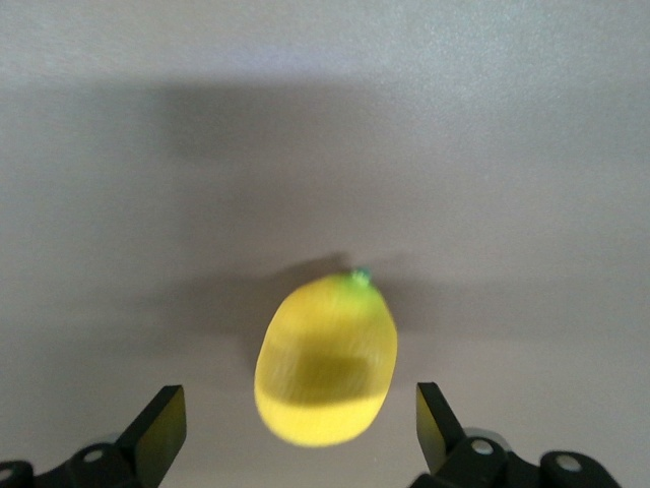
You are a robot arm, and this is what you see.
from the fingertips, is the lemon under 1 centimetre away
No
